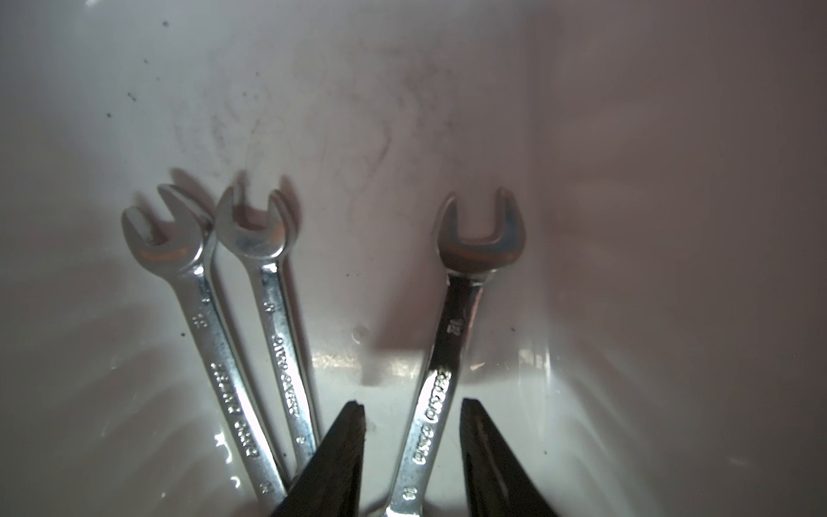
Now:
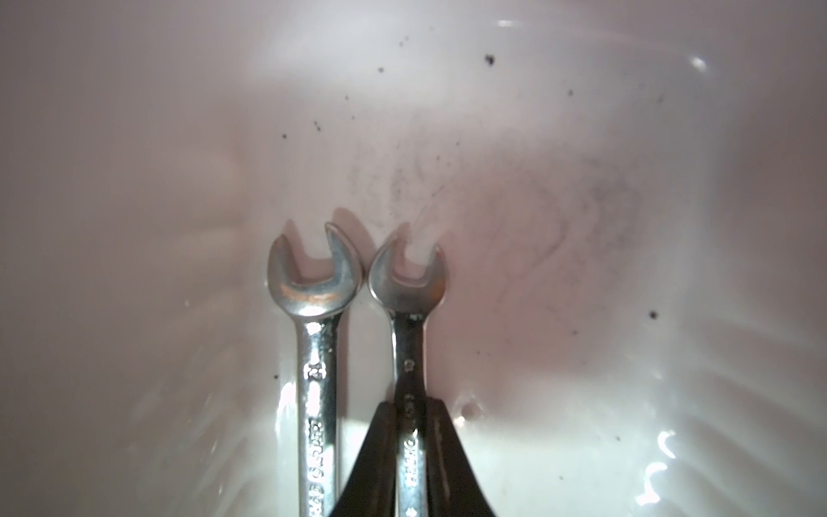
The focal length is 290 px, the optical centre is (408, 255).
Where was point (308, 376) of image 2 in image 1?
[198, 327]
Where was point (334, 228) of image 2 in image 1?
[170, 188]
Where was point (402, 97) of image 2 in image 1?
[193, 45]
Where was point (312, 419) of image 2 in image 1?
[213, 364]
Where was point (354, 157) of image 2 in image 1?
[173, 116]
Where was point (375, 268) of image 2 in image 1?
[219, 219]
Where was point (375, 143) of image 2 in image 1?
[186, 97]
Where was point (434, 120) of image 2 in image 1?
[229, 58]
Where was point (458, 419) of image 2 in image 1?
[351, 343]
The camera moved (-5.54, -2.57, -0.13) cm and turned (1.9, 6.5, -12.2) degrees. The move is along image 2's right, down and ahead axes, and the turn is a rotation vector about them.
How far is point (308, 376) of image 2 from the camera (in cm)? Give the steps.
In image 1: (198, 327)
Lens distortion: small
Without the rotation = (198, 327) rotated by (-1.9, -6.5, 12.2) degrees = (128, 290)
Disparity in x = 128 − 308 = -180 px
Pixels from centre = 128 − 408 = -280 px
Depth = (focal length × move right − pixels from centre × move ahead) / disparity = (290 × (-5.54) − (-280) × (-0.13)) / (-180) = (-1606.6 − 36.4) / (-180) = -1643 / (-180) = 9.1 cm
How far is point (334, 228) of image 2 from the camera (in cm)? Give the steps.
In image 1: (170, 188)
Lens distortion: small
Without the rotation = (170, 188) rotated by (-1.9, -6.5, 12.2) degrees = (134, 135)
Disparity in x = 134 − 334 = -200 px
Pixels from centre = 134 − 408 = -274 px
Depth = (focal length × move right − pixels from centre × move ahead) / disparity = (290 × (-5.54) − (-274) × (-0.13)) / (-200) = (-1606.6 − 35.62) / (-200) = -1642.22 / (-200) = 8.2 cm
